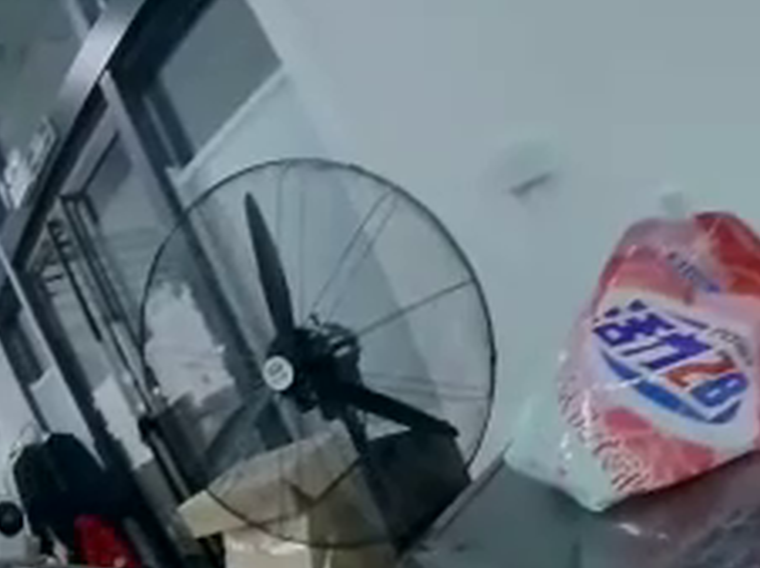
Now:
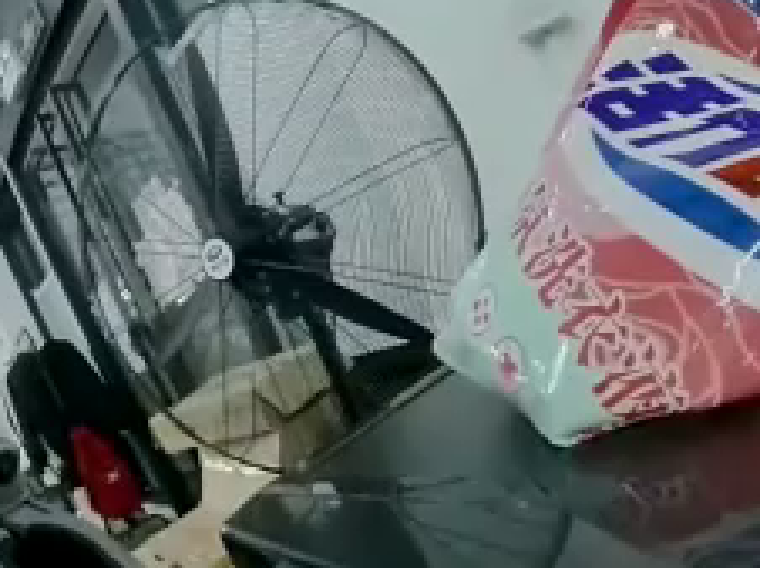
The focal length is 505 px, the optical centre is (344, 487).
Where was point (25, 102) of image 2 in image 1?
[33, 208]
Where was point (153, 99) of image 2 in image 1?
[165, 214]
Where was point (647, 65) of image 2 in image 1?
[627, 308]
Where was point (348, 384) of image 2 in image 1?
[372, 468]
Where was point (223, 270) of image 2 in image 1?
[283, 383]
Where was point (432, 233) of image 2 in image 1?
[451, 353]
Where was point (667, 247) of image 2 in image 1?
[640, 412]
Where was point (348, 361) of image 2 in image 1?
[371, 448]
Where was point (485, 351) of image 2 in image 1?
[548, 463]
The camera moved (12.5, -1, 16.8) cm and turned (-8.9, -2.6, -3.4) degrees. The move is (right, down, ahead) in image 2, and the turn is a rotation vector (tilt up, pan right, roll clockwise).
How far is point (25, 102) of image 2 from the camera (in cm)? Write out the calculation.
In image 1: (33, 208)
Lens distortion: too large to triangulate
Depth ≈ 201.5 cm
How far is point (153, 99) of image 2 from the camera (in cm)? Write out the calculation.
In image 1: (165, 214)
Lens distortion: too large to triangulate
Depth ≈ 148.1 cm
